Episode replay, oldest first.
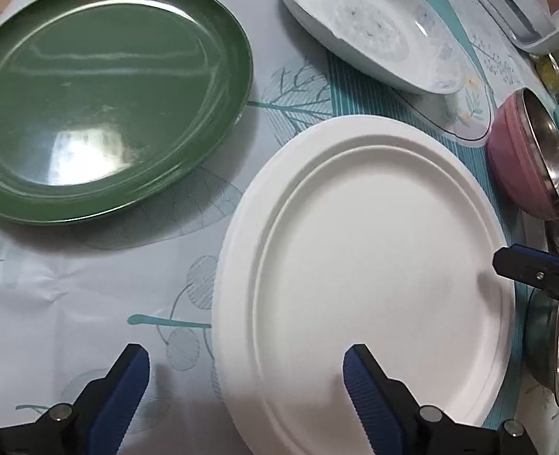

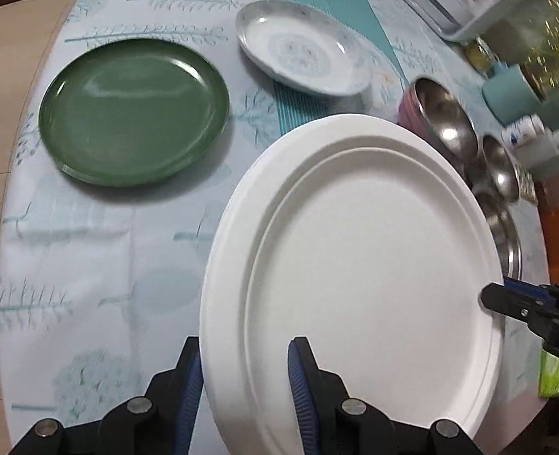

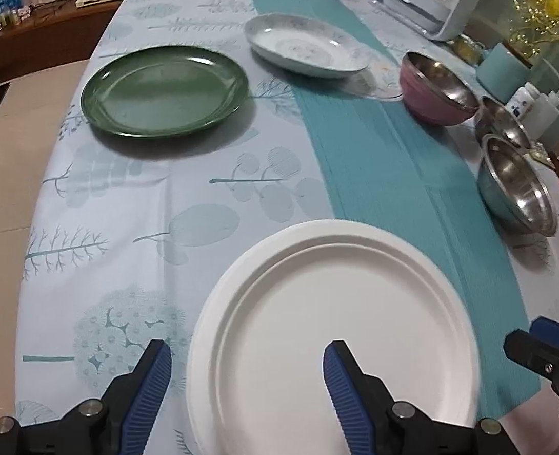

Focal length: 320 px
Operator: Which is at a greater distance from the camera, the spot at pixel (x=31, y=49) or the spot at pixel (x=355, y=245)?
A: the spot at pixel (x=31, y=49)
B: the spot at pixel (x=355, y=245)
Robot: A
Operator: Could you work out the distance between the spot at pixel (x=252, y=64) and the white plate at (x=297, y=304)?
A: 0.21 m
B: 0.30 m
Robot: B
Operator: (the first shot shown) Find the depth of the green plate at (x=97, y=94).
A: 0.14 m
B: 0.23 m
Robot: A
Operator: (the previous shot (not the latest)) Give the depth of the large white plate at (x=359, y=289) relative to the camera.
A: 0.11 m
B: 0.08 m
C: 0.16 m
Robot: C
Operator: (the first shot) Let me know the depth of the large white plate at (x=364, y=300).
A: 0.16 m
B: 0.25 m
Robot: A
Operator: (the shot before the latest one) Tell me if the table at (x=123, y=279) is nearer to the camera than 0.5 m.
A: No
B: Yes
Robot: B
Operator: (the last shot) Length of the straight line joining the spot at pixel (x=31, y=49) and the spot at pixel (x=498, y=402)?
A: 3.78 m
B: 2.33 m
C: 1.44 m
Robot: B
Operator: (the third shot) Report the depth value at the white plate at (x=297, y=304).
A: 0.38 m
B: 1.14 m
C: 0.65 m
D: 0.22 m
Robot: D
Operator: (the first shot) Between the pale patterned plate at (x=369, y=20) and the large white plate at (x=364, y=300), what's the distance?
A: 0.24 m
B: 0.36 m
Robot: A
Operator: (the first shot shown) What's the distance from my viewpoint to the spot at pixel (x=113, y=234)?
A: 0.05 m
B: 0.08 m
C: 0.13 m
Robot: C
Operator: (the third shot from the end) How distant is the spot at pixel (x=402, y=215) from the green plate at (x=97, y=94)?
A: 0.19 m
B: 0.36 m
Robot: A
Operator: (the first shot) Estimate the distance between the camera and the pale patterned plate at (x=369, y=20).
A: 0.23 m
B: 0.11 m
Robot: A
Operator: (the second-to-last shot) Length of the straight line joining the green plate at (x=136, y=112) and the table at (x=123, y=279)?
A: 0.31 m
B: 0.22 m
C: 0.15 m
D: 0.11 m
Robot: C
